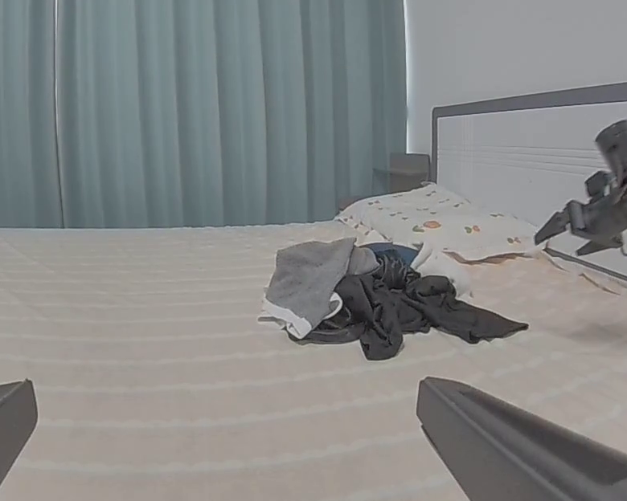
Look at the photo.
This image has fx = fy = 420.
Q: Camera distance of the surface at (268, 400)? No need to be exact. Write numbers in words.
A: Fifty-five centimetres
Q: Camera distance of the surface at (401, 46)? No need to be exact. Write numbers in words.
A: One hundred ninety-four centimetres
Q: Camera distance of the surface at (46, 66)? No need to be exact. Write numbers in words.
A: One hundred fifty-five centimetres
Q: Camera distance of the surface at (52, 494)? No need to be exact. Write numbers in words.
A: Thirty-four centimetres
